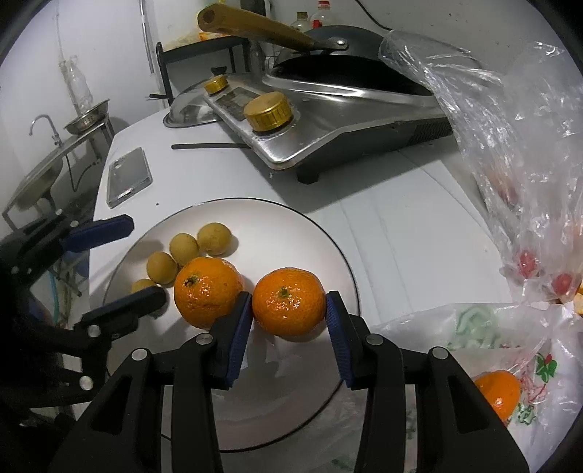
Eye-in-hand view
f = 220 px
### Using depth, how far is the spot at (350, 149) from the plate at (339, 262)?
5.1 inches

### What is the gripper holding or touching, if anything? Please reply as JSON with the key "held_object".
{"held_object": "orange citrus fruit"}

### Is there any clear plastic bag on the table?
Yes, there is clear plastic bagging on the right side of the table.

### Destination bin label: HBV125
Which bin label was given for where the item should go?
HBV125

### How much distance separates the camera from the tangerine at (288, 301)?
4.1 inches

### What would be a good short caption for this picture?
Robot gripper at a fruit plate

